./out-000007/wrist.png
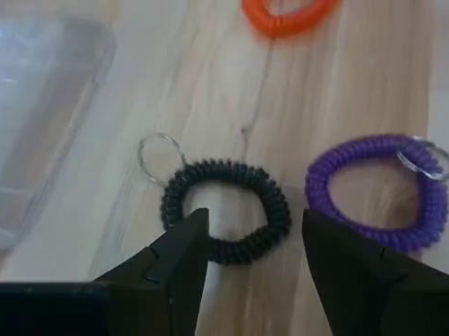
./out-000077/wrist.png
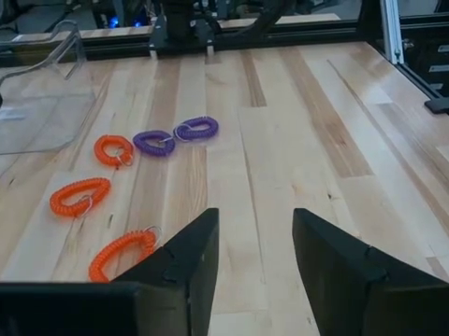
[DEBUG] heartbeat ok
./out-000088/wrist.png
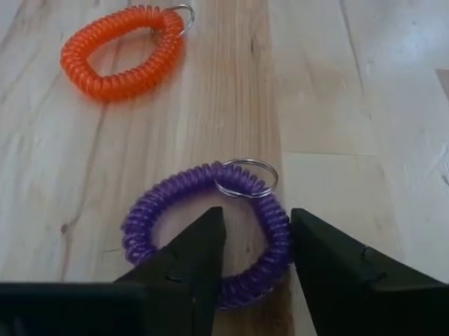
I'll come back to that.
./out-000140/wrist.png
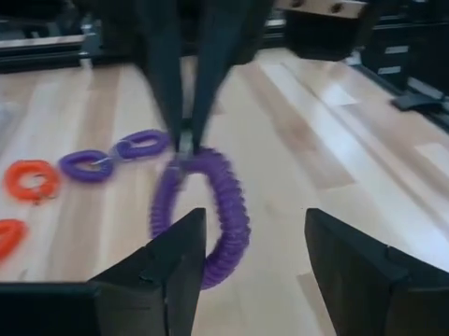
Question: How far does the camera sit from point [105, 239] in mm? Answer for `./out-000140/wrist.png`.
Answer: 238 millimetres

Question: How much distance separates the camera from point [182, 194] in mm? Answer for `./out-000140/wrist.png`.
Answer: 275 millimetres

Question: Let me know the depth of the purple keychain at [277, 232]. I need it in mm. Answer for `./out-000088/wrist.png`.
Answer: 92 millimetres

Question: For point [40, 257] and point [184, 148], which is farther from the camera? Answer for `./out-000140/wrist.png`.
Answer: point [40, 257]

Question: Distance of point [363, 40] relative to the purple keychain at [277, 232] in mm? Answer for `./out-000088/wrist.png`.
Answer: 99 millimetres

